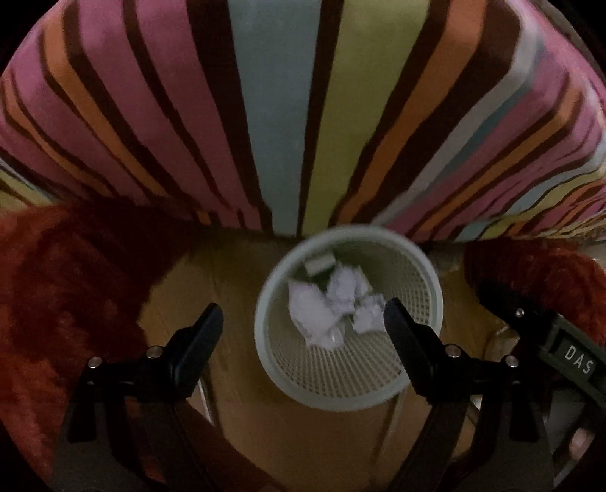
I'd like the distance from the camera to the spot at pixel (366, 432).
18.7 inches
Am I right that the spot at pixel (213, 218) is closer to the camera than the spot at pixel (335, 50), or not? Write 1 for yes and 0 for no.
0
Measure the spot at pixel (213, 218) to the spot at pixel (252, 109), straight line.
7.4 inches
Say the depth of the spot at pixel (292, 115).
3.9 inches
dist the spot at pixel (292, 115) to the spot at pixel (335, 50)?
1.7 inches
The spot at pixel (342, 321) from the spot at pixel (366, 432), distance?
15.1 inches
